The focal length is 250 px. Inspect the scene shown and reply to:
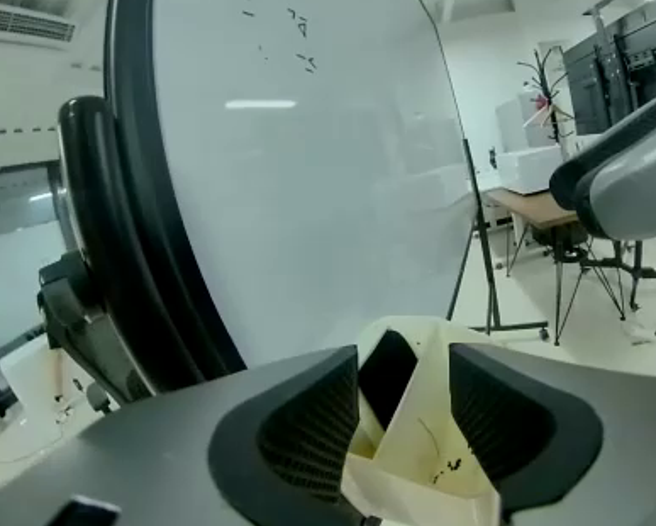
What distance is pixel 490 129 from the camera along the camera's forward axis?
241.1cm

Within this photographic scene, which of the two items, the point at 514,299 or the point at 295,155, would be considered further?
the point at 514,299

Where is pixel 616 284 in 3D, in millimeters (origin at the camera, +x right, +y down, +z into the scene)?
(1901, 257, 1052)

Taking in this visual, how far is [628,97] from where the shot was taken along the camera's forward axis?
56.5 centimetres

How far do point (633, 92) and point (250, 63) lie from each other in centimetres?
187.8

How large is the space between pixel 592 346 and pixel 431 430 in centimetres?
149.9

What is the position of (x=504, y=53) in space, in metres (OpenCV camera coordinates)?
(2.021, -2.590, 1.969)

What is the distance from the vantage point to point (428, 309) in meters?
0.326

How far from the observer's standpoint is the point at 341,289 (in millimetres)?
188

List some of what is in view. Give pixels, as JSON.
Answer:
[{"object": "box", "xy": [422, 457]}]

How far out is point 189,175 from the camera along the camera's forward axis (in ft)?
0.355

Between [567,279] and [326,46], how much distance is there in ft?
7.025

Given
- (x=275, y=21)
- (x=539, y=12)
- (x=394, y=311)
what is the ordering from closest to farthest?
(x=275, y=21)
(x=394, y=311)
(x=539, y=12)

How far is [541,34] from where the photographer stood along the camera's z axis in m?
1.599

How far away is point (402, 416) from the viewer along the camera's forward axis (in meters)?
0.135

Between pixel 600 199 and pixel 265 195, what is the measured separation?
0.485ft

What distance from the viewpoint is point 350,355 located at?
0.106 metres

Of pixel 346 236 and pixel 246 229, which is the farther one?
pixel 346 236
